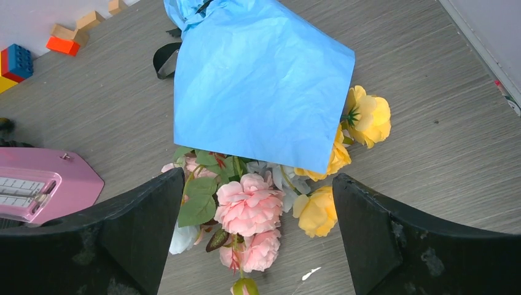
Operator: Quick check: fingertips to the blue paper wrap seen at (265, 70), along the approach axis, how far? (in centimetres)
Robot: 15.6 cm.
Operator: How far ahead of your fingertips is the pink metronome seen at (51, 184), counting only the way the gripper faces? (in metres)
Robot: 0.118 m.
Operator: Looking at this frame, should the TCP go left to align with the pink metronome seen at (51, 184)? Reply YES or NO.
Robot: YES.
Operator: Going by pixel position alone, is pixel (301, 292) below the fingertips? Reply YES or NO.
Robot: YES.
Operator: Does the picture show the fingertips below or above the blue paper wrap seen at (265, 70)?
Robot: Below.
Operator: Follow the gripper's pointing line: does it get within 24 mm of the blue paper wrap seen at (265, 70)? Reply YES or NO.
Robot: NO.
